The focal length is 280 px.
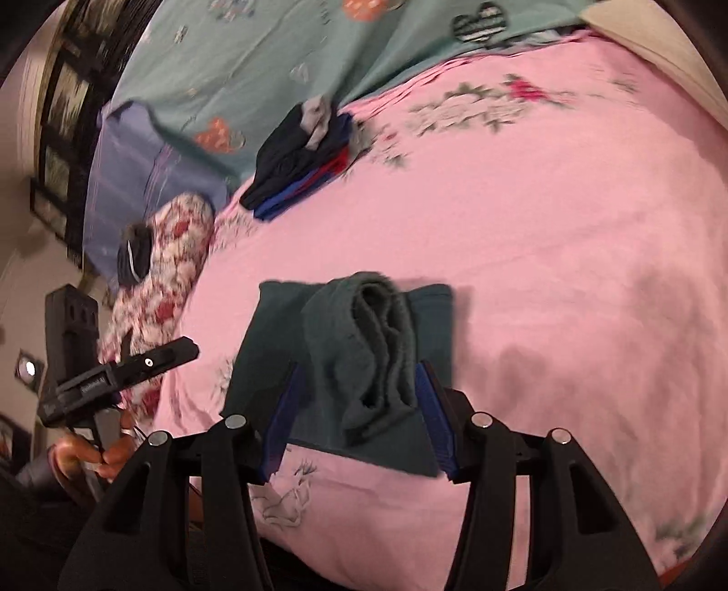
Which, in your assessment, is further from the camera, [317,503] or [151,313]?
[151,313]

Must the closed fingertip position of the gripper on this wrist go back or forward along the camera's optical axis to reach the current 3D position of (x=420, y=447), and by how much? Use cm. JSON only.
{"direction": "forward", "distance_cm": 2.1}

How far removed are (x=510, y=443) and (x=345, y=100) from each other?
69.5 cm

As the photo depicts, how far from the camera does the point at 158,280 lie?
66.9cm

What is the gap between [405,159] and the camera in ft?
1.19

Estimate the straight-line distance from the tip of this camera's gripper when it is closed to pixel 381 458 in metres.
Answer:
0.08

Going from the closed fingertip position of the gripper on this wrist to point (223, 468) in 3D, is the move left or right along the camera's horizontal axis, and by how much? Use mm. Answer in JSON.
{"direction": "left", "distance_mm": 35}

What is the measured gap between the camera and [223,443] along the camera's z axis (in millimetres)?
64

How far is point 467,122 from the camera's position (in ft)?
1.05

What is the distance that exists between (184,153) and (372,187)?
2.280 ft

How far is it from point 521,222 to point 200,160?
2.980 feet

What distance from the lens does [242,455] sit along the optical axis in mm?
65

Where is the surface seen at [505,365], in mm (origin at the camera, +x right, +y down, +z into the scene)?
(91, 43, 155)

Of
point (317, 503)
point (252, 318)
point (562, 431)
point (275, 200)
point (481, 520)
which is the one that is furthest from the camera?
point (275, 200)

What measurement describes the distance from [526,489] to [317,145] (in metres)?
0.49

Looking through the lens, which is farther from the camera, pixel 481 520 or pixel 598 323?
pixel 598 323

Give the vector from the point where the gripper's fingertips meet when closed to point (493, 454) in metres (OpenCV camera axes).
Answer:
(0.034, 0.005, -0.070)

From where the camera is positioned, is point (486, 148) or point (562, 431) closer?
point (562, 431)

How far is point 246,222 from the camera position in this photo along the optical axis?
0.66 m

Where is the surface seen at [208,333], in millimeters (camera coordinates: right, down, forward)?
(-295, 73, 492)

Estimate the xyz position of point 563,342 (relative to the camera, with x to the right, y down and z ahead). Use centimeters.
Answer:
(12.5, 2.8, 13.7)

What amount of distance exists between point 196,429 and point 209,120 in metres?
0.77

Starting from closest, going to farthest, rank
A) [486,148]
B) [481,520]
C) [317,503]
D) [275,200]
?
[481,520] → [317,503] → [486,148] → [275,200]

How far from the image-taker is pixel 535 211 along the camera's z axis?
7.88 inches

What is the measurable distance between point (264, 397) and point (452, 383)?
12.6 cm

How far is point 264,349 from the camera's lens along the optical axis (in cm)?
31.6

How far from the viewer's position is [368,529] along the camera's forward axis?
0.14 meters
